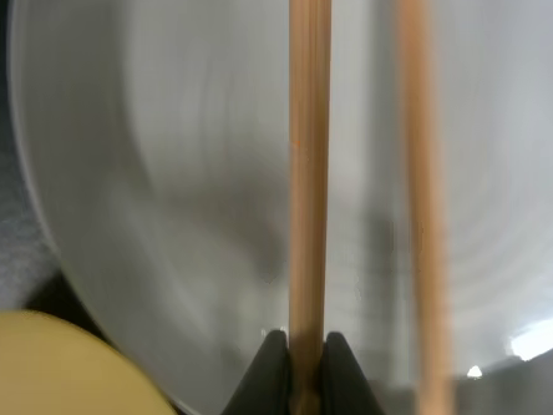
depth from camera for the surface at column 217, row 140
Answer: 11 centimeters
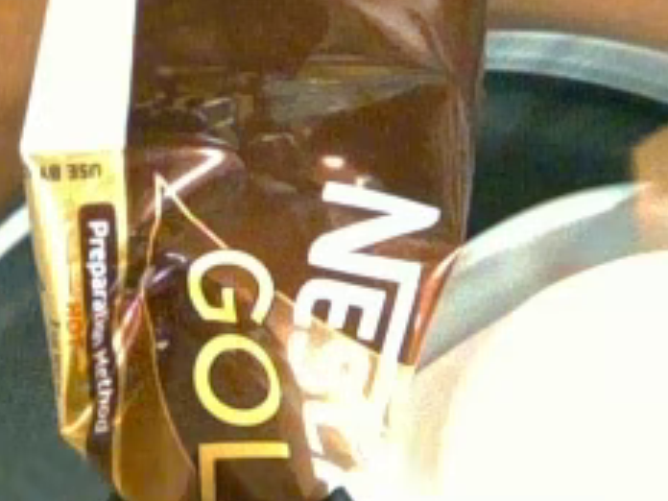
depth from camera for the surface at column 185, row 387
Answer: 8 centimeters
